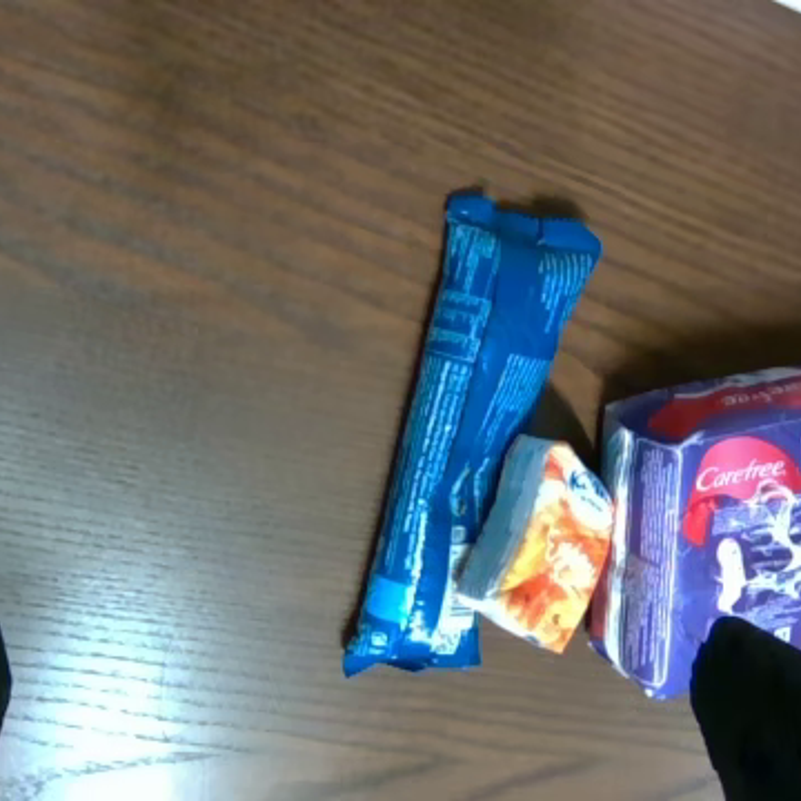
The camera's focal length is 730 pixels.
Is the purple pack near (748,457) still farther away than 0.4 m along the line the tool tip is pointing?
no
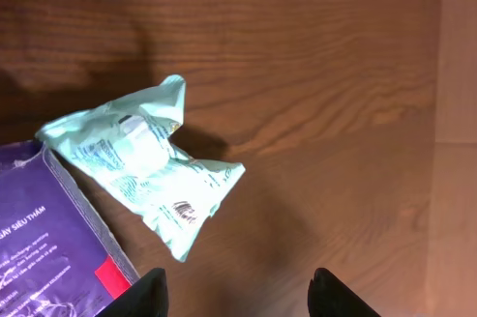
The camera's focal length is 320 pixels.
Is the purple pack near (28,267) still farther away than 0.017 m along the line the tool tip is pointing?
yes
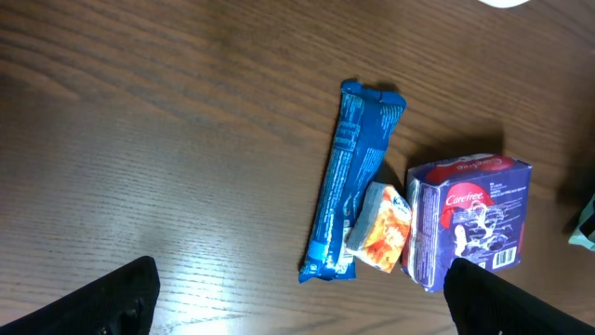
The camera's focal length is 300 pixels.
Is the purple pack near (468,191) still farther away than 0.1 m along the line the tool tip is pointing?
yes
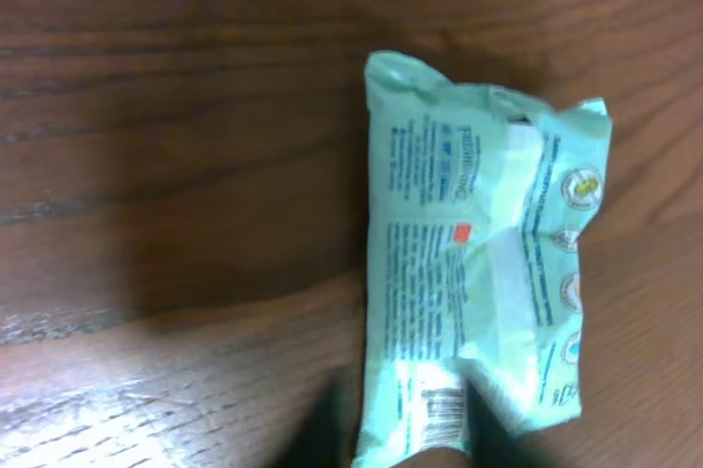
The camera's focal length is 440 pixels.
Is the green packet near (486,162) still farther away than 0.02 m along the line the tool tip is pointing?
yes
